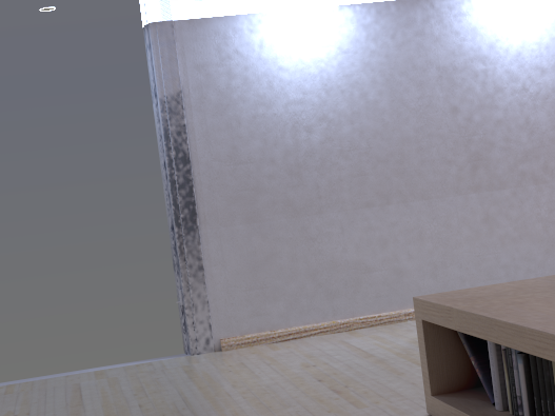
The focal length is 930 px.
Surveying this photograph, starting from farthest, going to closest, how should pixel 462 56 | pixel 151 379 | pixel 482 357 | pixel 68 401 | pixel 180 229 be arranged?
pixel 462 56
pixel 180 229
pixel 151 379
pixel 68 401
pixel 482 357

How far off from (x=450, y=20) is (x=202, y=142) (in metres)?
1.16

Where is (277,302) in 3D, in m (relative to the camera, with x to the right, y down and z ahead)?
(0.00, 0.38, 3.73)

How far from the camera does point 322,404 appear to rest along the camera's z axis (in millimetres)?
2660

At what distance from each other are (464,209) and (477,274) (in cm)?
28

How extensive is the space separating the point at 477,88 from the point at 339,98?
60cm

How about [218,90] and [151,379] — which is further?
[218,90]

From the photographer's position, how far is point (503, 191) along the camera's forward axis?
396 cm

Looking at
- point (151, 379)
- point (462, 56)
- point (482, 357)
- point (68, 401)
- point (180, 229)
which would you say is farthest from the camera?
point (462, 56)

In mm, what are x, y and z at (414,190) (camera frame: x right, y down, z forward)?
(560, -74, 3865)

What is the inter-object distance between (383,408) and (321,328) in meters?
1.21

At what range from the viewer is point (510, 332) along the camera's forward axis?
6.32 ft

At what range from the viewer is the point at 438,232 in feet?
12.8

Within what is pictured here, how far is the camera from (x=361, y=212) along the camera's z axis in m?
3.81

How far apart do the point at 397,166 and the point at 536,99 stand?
683 millimetres

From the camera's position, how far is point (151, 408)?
2858 mm

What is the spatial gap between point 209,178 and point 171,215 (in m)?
0.21

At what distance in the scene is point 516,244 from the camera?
397 centimetres

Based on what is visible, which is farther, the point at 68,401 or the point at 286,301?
the point at 286,301

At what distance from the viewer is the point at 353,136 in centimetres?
380

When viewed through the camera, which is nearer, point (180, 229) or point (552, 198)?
point (180, 229)

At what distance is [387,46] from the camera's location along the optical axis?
151 inches

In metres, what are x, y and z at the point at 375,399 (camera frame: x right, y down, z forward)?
(0.27, 0.54, 2.65)
